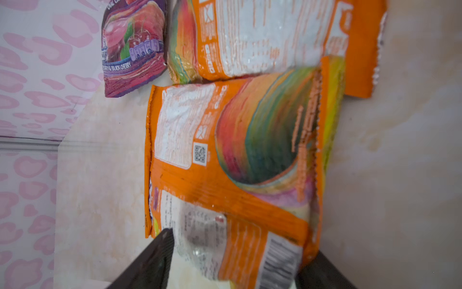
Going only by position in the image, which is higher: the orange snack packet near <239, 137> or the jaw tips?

the orange snack packet near <239, 137>

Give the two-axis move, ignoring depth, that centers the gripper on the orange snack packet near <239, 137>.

right: 5 millimeters and up: 55 millimeters

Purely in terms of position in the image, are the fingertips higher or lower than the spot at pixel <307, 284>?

higher

